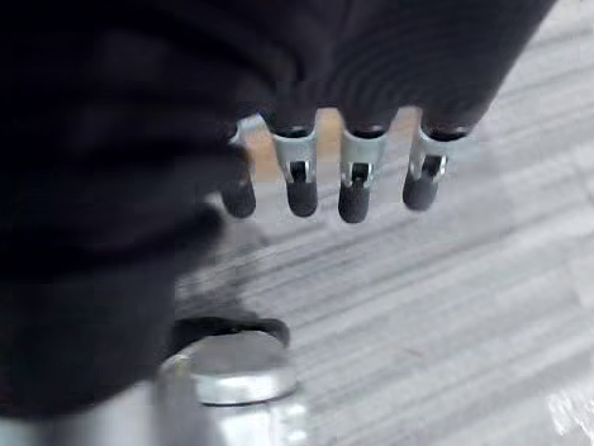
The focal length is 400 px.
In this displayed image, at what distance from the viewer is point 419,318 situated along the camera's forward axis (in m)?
0.568

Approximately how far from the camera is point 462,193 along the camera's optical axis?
584 mm

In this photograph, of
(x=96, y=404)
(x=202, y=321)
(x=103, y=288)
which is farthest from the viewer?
(x=202, y=321)

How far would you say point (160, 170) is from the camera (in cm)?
7.0

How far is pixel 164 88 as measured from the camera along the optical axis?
0.063 metres

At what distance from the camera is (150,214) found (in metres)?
0.082

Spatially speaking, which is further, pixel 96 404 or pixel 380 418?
pixel 380 418

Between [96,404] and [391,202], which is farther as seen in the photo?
[391,202]

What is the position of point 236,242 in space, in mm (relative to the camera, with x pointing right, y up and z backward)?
(-84, -28, -553)

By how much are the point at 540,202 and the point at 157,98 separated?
0.656 m

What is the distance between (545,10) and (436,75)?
0.023m

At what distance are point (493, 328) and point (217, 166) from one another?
0.609m

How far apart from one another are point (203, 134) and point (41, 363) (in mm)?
68

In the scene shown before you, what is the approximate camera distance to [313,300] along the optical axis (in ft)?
1.855

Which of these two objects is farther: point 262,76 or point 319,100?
point 319,100

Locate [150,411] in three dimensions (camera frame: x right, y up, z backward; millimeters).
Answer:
(-53, -68, -143)

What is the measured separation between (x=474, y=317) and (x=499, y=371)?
0.292 feet

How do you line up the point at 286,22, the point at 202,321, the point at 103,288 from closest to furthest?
the point at 286,22 → the point at 103,288 → the point at 202,321

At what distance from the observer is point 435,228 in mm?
580

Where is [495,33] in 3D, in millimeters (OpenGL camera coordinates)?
(39, 37, -79)

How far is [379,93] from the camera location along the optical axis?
3.89 inches

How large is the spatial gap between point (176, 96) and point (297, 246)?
0.507m

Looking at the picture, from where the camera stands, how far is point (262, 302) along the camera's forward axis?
0.559 meters
